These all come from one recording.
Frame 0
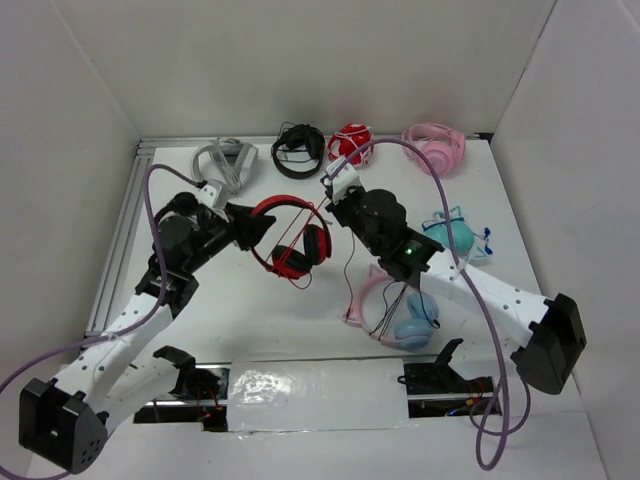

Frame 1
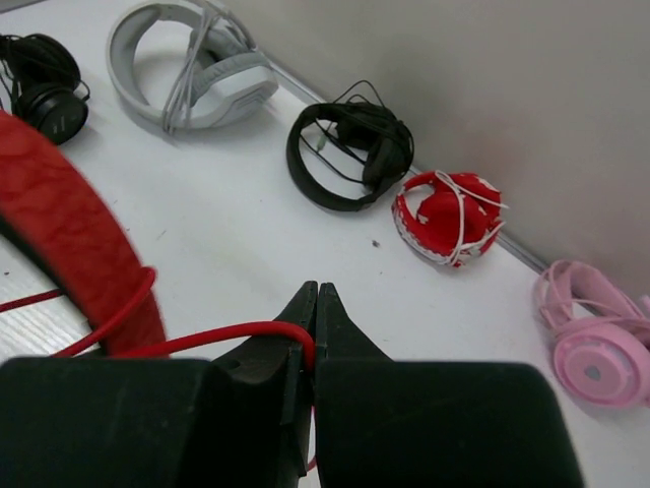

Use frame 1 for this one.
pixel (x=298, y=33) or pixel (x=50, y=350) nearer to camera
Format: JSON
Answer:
{"estimate": "pixel (x=50, y=350)"}
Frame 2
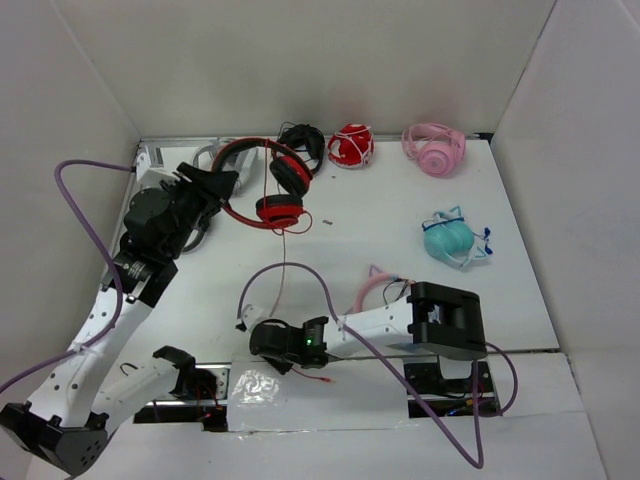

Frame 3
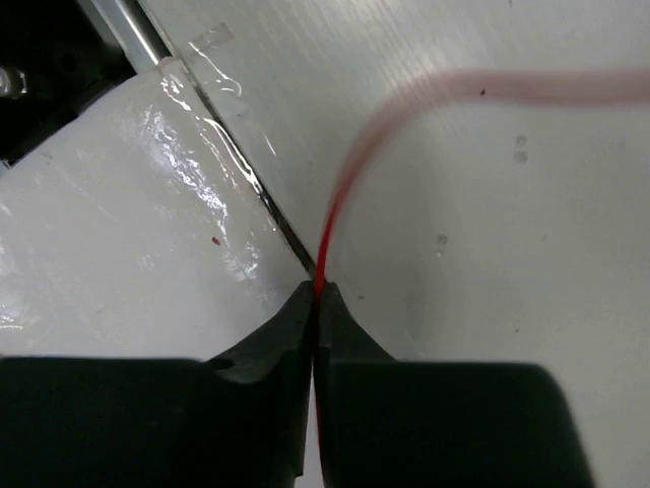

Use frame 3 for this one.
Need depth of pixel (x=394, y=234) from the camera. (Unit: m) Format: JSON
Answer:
{"estimate_m": 0.147}
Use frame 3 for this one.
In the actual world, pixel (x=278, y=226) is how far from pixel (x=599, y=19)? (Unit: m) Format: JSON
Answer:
{"estimate_m": 0.124}
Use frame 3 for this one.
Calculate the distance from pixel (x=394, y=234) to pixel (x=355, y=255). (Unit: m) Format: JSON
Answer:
{"estimate_m": 0.017}
